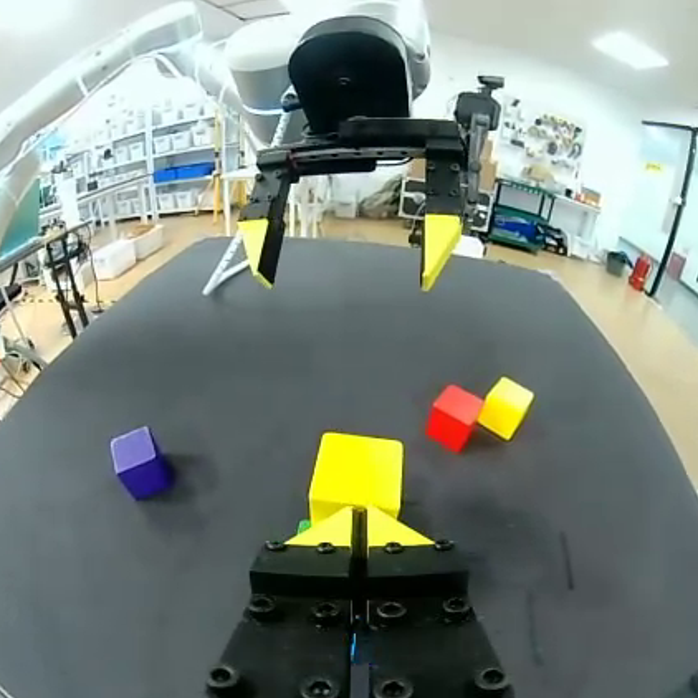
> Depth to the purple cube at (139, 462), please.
17.0 centimeters
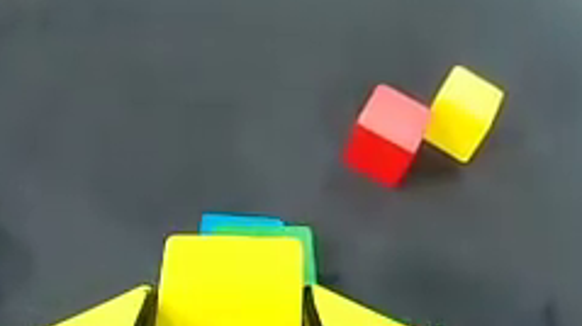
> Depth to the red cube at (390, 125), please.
22.3 centimeters
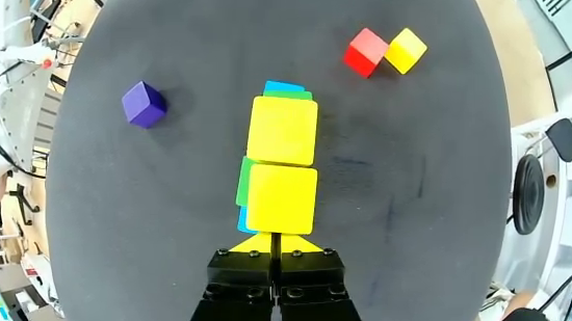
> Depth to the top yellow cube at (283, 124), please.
9.0 centimeters
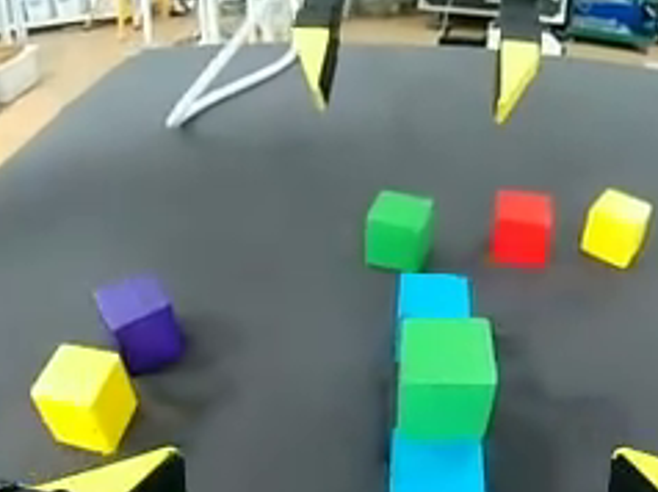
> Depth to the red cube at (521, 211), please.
31.6 centimeters
